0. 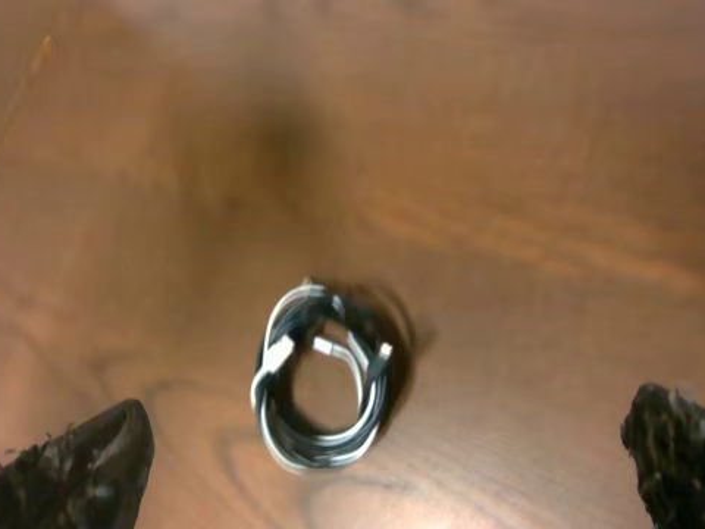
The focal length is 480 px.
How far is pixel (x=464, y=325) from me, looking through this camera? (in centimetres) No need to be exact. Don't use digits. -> Thirty-five centimetres.
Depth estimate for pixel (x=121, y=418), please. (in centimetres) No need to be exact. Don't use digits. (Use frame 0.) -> Nine centimetres.
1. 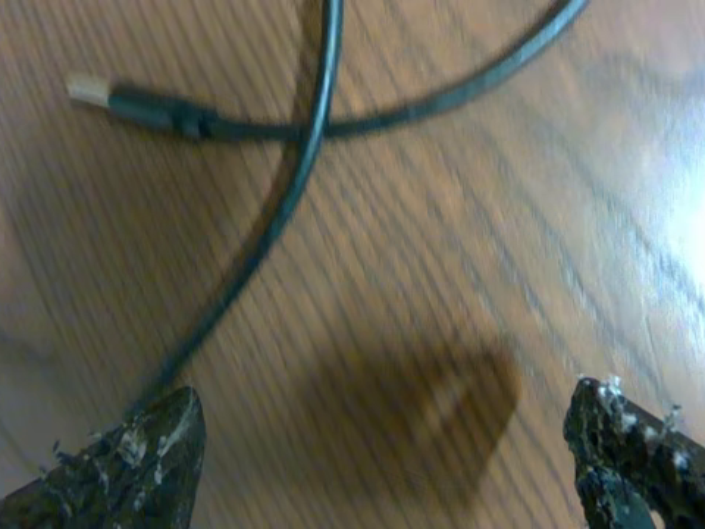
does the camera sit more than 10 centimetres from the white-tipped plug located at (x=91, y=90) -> Yes.
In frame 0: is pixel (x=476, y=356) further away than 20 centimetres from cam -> Yes.
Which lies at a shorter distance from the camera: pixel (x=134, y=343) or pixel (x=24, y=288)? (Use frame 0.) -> Pixel (x=134, y=343).
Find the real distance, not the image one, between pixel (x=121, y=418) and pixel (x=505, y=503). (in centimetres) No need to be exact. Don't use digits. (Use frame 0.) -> Twenty-nine centimetres.
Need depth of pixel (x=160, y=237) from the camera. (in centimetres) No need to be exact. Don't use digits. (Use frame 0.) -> Fifty-five centimetres.
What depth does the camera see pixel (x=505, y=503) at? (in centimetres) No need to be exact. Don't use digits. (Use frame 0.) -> Thirty-one centimetres.
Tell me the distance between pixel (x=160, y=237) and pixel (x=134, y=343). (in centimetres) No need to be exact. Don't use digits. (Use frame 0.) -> Twelve centimetres.
